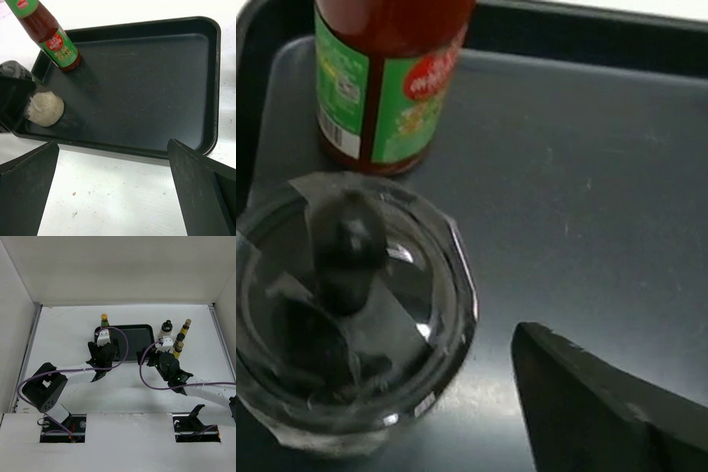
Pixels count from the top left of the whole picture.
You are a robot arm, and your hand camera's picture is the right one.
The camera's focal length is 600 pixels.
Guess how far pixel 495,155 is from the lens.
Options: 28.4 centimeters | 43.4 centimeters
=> 28.4 centimeters
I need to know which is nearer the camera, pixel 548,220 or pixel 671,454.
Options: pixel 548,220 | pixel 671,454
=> pixel 671,454
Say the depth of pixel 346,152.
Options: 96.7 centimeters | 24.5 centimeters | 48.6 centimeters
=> 24.5 centimeters
